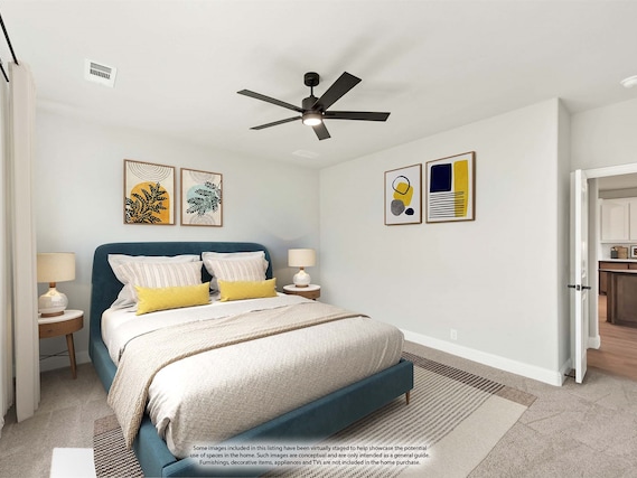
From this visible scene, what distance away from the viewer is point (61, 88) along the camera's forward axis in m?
2.53

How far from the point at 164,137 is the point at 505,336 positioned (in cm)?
433

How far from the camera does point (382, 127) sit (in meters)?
3.45

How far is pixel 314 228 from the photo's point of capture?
5.20 meters

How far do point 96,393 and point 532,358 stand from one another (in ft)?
12.7

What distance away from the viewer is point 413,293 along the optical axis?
3951 millimetres

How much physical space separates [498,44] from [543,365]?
2.70m

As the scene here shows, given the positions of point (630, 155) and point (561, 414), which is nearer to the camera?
point (561, 414)

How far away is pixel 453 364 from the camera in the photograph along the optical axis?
128 inches

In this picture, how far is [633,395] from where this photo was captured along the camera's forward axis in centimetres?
261

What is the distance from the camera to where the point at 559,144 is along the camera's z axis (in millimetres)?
2851

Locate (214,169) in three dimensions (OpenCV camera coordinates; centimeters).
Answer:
(-138, -91, 407)

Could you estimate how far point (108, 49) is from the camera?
2.03 meters

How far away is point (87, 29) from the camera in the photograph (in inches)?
72.2

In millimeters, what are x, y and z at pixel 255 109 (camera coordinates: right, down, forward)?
(-598, -1232, 2946)

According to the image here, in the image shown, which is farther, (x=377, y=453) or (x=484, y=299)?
(x=484, y=299)

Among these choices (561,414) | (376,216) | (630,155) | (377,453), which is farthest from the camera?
(376,216)

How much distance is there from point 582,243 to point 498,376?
1.43 metres

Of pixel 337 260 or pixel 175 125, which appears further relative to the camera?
pixel 337 260

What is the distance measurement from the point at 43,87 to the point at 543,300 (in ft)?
15.5

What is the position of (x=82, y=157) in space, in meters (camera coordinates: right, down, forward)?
(-2.46, -0.85, 3.17)

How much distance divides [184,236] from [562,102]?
13.7 ft

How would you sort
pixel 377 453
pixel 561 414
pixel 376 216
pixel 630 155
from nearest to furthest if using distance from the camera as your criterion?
pixel 377 453 → pixel 561 414 → pixel 630 155 → pixel 376 216
